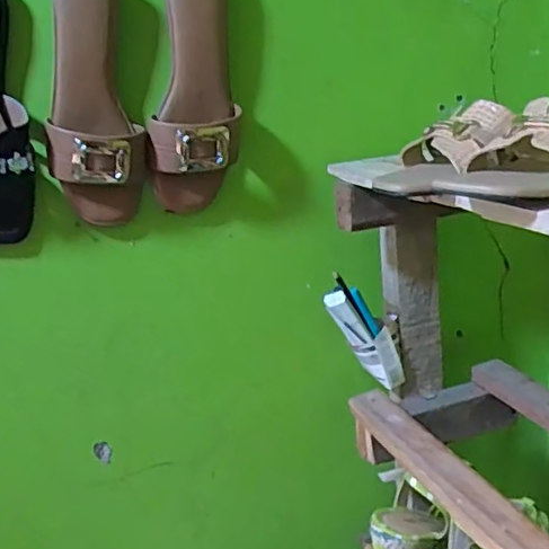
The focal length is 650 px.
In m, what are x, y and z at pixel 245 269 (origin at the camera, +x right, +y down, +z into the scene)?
(-0.035, -0.005, 0.776)

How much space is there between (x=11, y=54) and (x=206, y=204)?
249 millimetres

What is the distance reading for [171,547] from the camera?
81.3 cm

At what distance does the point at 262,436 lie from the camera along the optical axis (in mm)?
826

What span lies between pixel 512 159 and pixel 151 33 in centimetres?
40.6

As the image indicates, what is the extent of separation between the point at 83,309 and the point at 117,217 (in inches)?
5.01

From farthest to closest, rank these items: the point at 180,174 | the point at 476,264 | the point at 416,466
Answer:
the point at 476,264
the point at 180,174
the point at 416,466

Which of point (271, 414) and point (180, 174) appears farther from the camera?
point (271, 414)

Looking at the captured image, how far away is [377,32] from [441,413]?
0.449 m

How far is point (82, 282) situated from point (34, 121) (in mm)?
193

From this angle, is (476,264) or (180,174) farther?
(476,264)

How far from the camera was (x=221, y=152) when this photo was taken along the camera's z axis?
68.5cm

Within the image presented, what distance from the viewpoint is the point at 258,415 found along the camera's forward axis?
0.822 m

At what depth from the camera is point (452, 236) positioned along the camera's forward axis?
2.707 feet

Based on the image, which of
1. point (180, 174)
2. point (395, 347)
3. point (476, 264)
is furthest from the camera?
point (476, 264)

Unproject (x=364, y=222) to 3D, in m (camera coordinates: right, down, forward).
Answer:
(0.096, -0.055, 0.698)

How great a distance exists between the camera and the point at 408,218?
72.2 cm

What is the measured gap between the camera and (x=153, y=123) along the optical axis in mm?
667

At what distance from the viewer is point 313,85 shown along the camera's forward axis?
743mm

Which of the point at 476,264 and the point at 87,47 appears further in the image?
the point at 476,264

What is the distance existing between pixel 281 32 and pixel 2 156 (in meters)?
0.325

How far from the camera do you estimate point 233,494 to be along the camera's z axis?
0.820 meters

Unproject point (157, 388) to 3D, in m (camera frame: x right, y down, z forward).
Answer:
(-0.143, 0.139, 0.796)
